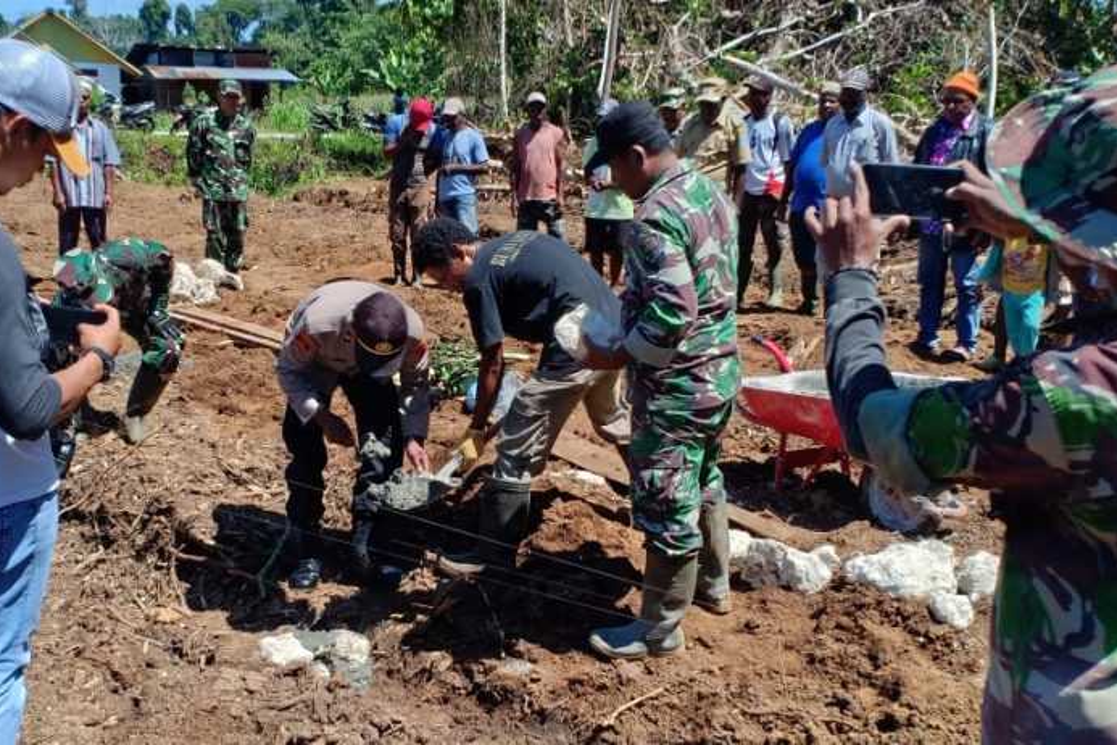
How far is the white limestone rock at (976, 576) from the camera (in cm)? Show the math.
Opposite edges: (978, 550), (978, 601)
Real span ≈ 20.7 cm
Span in the image = 601 - 550 = 51 px
Focal length ≈ 1120 px
Distance from the camera = focal length · real span / span in the image = 1120 · 20.7 / 51 = 454.6 cm
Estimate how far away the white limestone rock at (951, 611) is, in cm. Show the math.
Opposite edges: (927, 608), (974, 608)
Real span ≈ 18.2 cm
Span in the image = 974 - 927 = 47 px
Distance from the camera = focal length · real span / span in the image = 1120 · 18.2 / 47 = 433.7 cm
